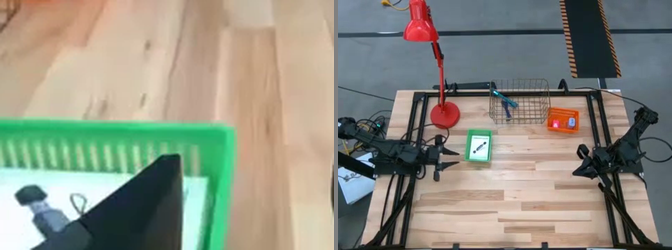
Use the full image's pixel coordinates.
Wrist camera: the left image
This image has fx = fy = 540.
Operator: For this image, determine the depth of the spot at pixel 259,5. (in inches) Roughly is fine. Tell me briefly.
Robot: Depth: 19 inches.
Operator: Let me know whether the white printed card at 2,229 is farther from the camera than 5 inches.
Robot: yep
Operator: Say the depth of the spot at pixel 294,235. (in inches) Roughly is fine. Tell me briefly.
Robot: 11 inches from the camera.
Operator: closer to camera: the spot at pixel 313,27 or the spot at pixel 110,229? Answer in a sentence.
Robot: I'd say the spot at pixel 110,229.
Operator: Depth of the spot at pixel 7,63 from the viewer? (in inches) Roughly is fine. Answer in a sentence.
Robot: Its depth is about 17 inches.
